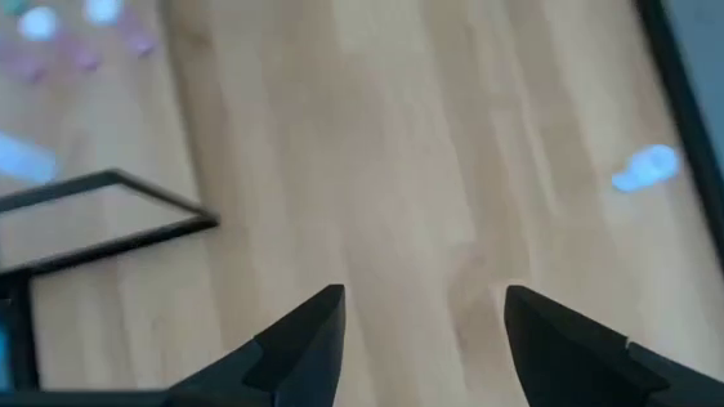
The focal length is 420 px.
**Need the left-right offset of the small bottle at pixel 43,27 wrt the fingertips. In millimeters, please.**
About 305 mm to the left.

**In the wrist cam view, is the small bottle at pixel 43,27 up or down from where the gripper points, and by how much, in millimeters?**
Around 94 mm up, I think.

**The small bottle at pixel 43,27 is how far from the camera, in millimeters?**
About 355 mm from the camera.

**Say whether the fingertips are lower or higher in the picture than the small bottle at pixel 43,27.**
The fingertips are lower in the picture.

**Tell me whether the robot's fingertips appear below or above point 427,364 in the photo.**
The robot's fingertips appear above point 427,364 in the photo.

